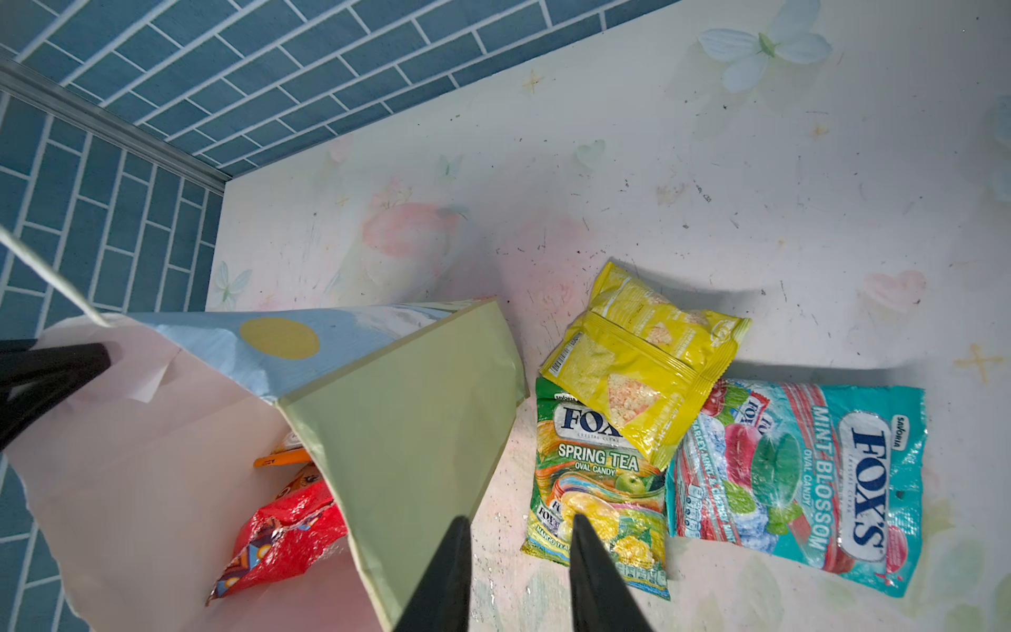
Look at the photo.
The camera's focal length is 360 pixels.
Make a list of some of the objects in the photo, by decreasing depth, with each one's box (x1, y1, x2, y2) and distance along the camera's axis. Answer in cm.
green candy bag: [522, 377, 670, 600]; 32.2 cm
yellow snack packet: [541, 262, 751, 469]; 29.9 cm
teal candy bag: [667, 380, 927, 597]; 25.6 cm

